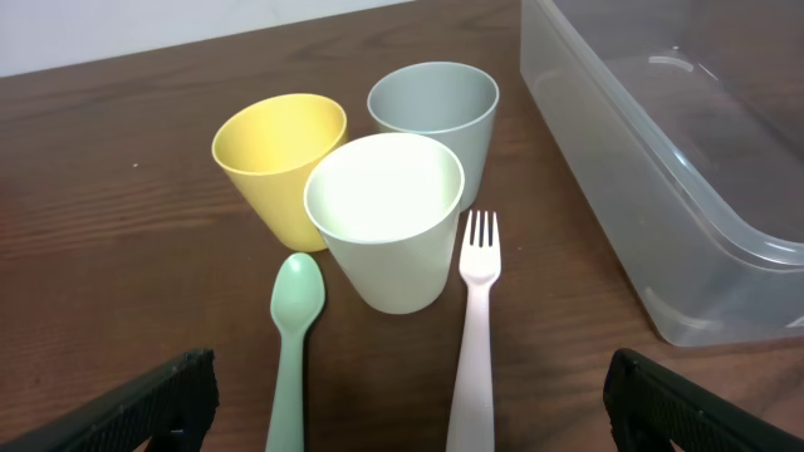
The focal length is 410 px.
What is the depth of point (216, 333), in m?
0.249
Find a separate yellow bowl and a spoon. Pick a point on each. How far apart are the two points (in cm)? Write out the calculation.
Separate yellow bowl: pixel (274, 139), depth ≈ 26.9 cm
Spoon: pixel (297, 299), depth ≈ 24.8 cm
Gap across the image ≈ 10.4 cm
Depth gap = 26.9 - 24.8 = 2.1 cm
Straight-line distance = √(gap across the image² + depth gap²) = √(10.4² + 2.1²) = 10.6 cm
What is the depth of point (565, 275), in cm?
24.9
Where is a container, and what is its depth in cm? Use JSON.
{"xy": [666, 77], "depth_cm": 37.1}
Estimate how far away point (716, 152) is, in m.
0.302
